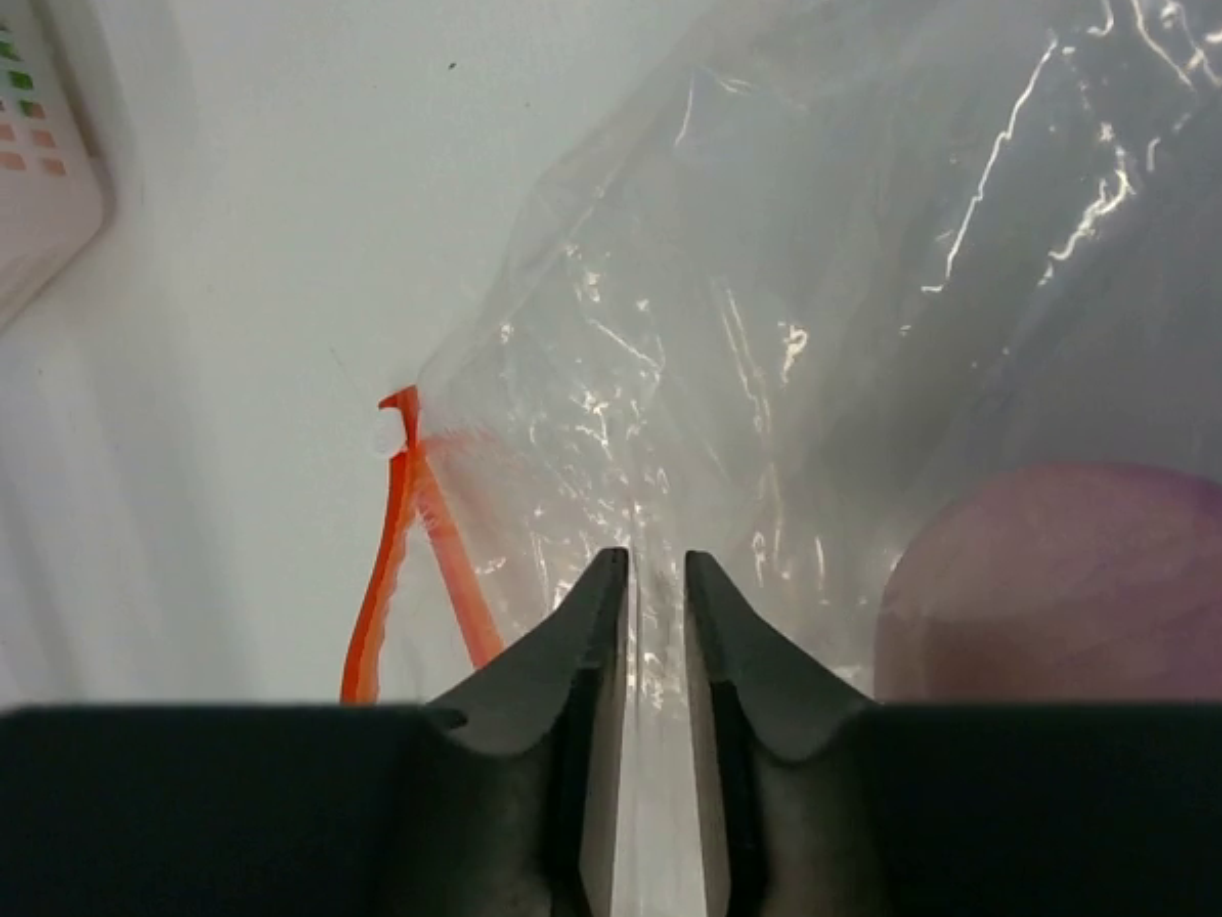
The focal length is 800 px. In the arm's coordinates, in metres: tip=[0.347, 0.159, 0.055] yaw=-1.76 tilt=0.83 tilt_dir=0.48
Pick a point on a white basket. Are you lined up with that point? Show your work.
White basket: pixel (52, 209)
Spot straight below the gripper: (764, 509)
Gap right in the image: about -0.276 m
Gap up in the image: about 0.078 m
Image right, in the arm's axes = (cos(yaw), sin(yaw)) = (cos(-1.76), sin(-1.76)) = (-0.188, -0.982)
Image up, in the arm's axes = (-sin(yaw), cos(yaw)) = (0.982, -0.188)
Move = gap right * image right + gap up * image up = -0.276 * (-0.188, -0.982) + 0.078 * (0.982, -0.188) = (0.128, 0.256) m
Goal = tip + move = (0.347, 0.159) + (0.128, 0.256) = (0.475, 0.415) m
Length of the move = sqrt(0.128^2 + 0.256^2) = 0.286 m
Lined up (within 0.02 m)? 0.286 >= 0.02, so no
